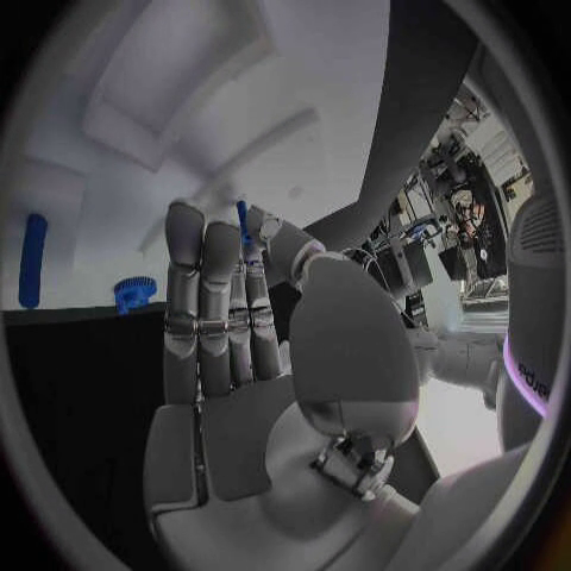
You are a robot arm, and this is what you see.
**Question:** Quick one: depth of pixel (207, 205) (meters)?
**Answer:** Approximately 0.114 m

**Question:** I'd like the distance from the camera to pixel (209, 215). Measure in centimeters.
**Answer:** Approximately 12.8 cm

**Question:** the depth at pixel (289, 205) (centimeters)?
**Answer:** Approximately 16.6 cm

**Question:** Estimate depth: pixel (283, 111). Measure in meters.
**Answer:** Approximately 0.071 m

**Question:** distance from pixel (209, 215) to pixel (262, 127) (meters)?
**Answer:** Approximately 0.076 m

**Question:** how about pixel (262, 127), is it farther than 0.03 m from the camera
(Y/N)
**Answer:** Y

